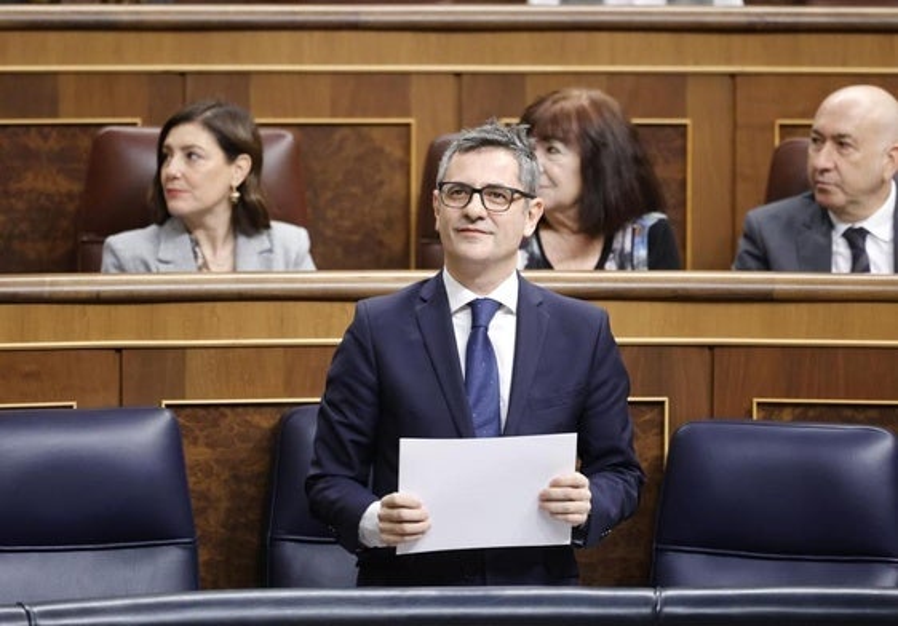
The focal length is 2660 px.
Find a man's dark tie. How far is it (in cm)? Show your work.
Location: (483, 371)
Endpoints: (480, 299), (484, 436)
Size in pixels = sqrt((484 - 480)^2 + (436 - 299)^2) = 137 px
Physical size: about 22.2 cm
Depth = focal length * physical size / size in pixels = 2660 * 22.2 / 137 = 431.0 cm
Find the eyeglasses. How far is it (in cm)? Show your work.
Location: (486, 194)
Endpoints: (440, 194), (534, 197)
Size in pixels = sqrt((534 - 440)^2 + (197 - 194)^2) = 94 px
Physical size: about 15.1 cm
Depth = focal length * physical size / size in pixels = 2660 * 15.1 / 94 = 427.3 cm
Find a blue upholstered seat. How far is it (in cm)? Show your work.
Location: (294, 519)
Endpoints: (286, 412), (309, 586)
Size in pixels = sqrt((309 - 286)^2 + (586 - 412)^2) = 176 px
Physical size: about 32.1 cm
Depth = focal length * physical size / size in pixels = 2660 * 32.1 / 176 = 485.1 cm
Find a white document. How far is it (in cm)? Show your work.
Location: (486, 489)
Endpoints: (400, 491), (574, 470)
Size in pixels = sqrt((574 - 400)^2 + (491 - 470)^2) = 175 px
Physical size: about 27.2 cm
Depth = focal length * physical size / size in pixels = 2660 * 27.2 / 175 = 413.4 cm
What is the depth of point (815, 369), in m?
5.042
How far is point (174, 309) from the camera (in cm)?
497.1
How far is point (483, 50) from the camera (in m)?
6.513
